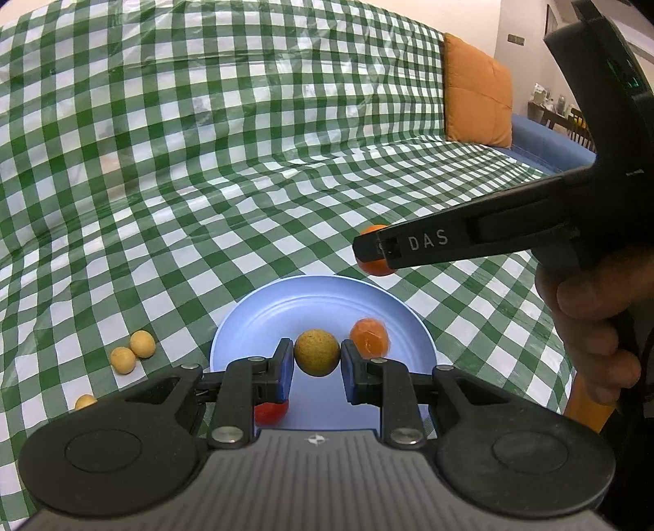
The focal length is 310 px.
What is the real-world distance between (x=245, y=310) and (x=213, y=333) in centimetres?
4.2

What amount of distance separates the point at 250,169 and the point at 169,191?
166 mm

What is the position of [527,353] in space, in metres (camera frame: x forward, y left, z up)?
(0.283, -0.242, -0.093)

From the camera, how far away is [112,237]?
1.241 ft

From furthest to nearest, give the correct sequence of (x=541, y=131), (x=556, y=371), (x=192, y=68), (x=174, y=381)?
(x=541, y=131), (x=192, y=68), (x=556, y=371), (x=174, y=381)

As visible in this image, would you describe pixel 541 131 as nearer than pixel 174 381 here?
No

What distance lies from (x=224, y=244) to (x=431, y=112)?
33.72 inches

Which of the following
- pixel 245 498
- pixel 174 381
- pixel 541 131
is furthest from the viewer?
pixel 541 131

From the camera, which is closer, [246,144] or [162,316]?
[162,316]

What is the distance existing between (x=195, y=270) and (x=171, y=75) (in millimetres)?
356

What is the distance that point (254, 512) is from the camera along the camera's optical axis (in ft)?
0.12

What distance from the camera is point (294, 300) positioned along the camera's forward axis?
0.32m

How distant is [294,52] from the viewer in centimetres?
51.7

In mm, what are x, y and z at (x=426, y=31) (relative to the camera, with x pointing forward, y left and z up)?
(742, -363, 820)

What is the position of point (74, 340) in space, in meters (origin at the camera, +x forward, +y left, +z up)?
(0.245, 0.266, -0.074)

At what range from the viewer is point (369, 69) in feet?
2.15

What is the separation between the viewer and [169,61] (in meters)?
0.38

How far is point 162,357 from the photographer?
26.0 cm

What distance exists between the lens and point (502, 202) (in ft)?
0.28

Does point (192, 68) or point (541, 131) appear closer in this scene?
point (192, 68)

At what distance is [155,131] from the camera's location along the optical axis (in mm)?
425

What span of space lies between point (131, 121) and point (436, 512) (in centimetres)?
56.2

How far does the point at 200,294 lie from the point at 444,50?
3.689ft
